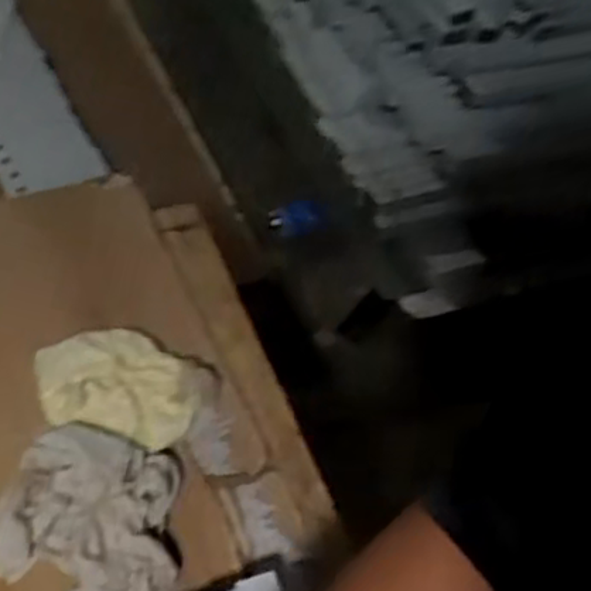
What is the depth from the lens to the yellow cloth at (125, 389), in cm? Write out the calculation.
Opposite edges: (36, 352), (215, 397)
Actual size across the view ~ 14.2 cm
Size in the image = sqrt((215 - 36)**2 + (397 - 352)**2) = 185 px
Focal length ~ 920 px
Distance = focal length * actual size / size in the image = 920 * 14.2 / 185 = 70.6 cm
